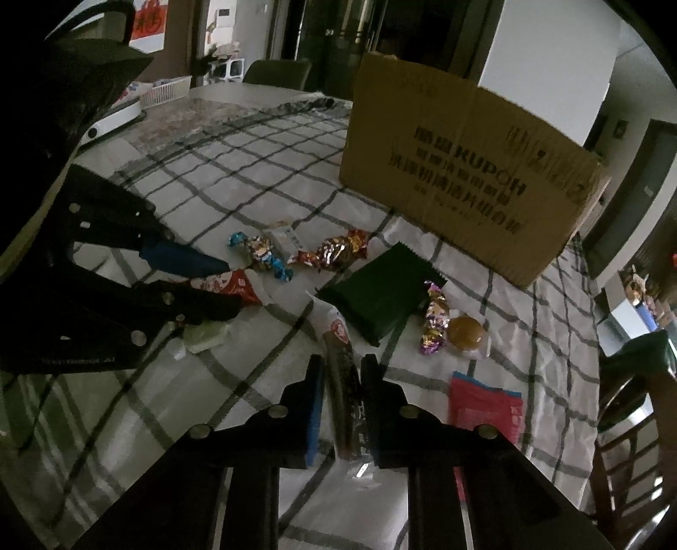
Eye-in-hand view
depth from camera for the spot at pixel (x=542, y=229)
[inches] It's about 7 inches away.
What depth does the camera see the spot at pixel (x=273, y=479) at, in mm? It's about 53 millimetres away.
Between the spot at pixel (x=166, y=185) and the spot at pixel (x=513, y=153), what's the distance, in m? roughly 0.34 metres
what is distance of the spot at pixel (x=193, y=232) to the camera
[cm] It's about 19 centimetres away.
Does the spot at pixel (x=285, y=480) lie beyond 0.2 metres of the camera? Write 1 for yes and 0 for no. 0
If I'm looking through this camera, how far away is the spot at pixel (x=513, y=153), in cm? Depth: 14 centimetres.
